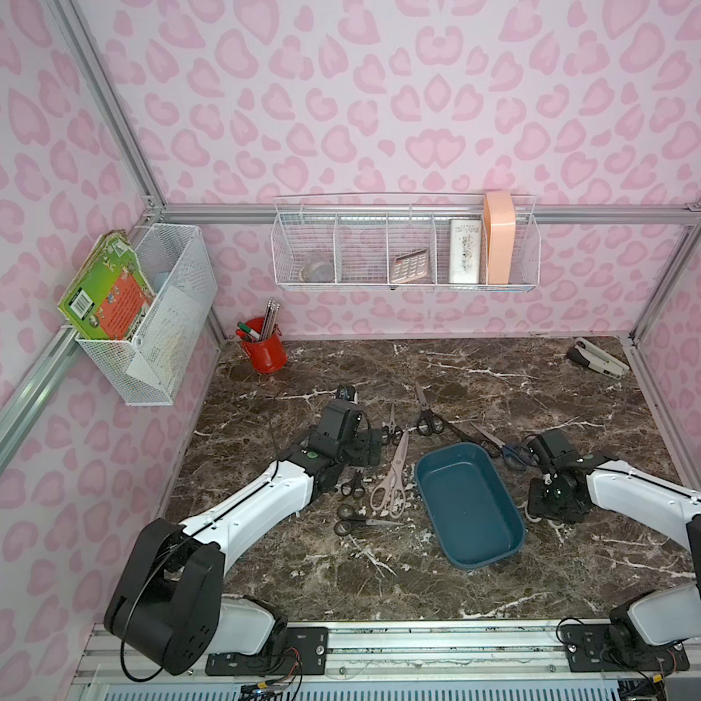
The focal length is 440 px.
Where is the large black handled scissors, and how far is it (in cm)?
(429, 423), 104.7 cm
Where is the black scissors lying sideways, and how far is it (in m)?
(343, 526), 0.891 m
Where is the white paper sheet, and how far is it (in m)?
(178, 322), 0.887 m
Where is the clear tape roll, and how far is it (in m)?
(315, 270), 0.947 m
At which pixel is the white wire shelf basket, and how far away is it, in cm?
(434, 242), 90.5 cm
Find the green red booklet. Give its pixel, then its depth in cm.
(109, 297), 73.5 cm
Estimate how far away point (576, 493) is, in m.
0.67
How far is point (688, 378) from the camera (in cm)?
107.9
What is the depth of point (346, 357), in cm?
119.6
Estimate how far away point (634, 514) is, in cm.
57.5
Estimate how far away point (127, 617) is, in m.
0.43
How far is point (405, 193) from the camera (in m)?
0.96
